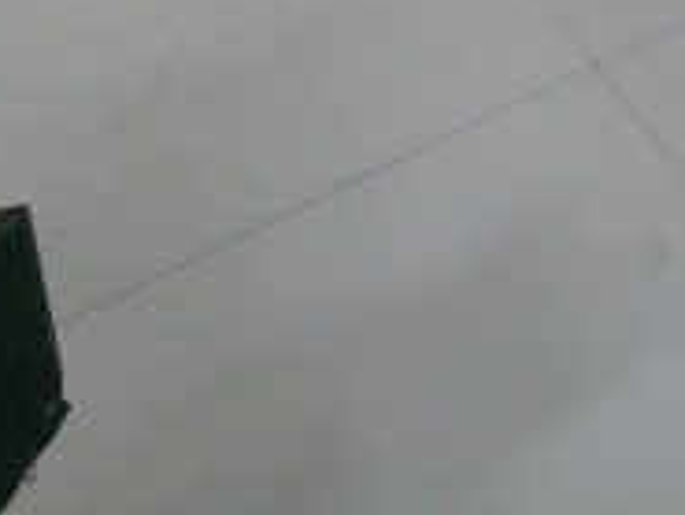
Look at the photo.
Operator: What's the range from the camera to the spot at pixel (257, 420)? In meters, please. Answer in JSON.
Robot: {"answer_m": 0.155}
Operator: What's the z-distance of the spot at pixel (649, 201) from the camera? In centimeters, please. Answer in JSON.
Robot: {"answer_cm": 18.3}
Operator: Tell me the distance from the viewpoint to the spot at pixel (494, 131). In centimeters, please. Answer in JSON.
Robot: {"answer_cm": 18.8}
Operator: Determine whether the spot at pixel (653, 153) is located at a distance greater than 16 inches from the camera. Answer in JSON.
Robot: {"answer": false}
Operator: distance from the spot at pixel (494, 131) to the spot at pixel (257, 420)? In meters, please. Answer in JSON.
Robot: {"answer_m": 0.086}
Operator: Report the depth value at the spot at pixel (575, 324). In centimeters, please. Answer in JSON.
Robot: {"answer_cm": 16.9}
